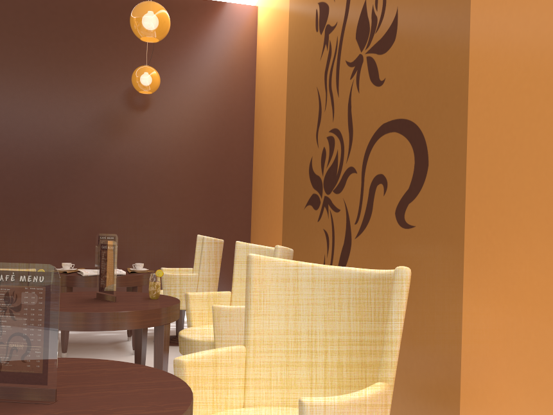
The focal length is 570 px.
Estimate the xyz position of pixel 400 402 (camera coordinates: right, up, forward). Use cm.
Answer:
(64, -101, 292)

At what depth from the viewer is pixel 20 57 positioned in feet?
20.2

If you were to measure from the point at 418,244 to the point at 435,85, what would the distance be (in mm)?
768

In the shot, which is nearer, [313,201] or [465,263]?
[465,263]

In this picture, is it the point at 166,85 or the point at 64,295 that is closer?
the point at 64,295

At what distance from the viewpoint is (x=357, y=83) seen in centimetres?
369

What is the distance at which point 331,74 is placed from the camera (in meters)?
4.20

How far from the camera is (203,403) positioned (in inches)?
76.9

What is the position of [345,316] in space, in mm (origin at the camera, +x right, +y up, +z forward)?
(246, -390, 2030)

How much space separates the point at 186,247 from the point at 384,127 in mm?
3932

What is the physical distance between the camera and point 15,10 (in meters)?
6.15

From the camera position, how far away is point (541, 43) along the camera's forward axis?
200cm

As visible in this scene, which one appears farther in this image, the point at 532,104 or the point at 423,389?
the point at 423,389

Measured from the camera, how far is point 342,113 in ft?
13.0

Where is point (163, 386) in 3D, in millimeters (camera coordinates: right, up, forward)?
(-308, -488, 1545)

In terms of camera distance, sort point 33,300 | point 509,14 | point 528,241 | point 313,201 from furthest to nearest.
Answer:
point 313,201, point 509,14, point 528,241, point 33,300

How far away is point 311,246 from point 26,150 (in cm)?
353

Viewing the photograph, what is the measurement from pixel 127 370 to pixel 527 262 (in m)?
1.41

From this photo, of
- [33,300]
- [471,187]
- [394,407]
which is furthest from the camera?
[394,407]

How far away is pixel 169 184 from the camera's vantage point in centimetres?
666

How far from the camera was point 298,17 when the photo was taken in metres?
5.16

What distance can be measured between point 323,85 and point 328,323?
8.79ft

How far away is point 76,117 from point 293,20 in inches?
106
